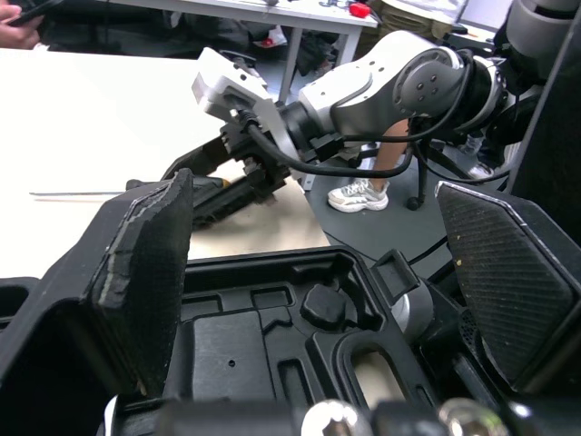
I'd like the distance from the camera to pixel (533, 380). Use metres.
about 0.066 meters
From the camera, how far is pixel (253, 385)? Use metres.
about 0.192 meters
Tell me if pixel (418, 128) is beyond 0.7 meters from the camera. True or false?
false
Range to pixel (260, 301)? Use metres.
about 0.250 meters
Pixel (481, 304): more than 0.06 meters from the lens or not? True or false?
true
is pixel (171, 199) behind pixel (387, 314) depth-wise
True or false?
false
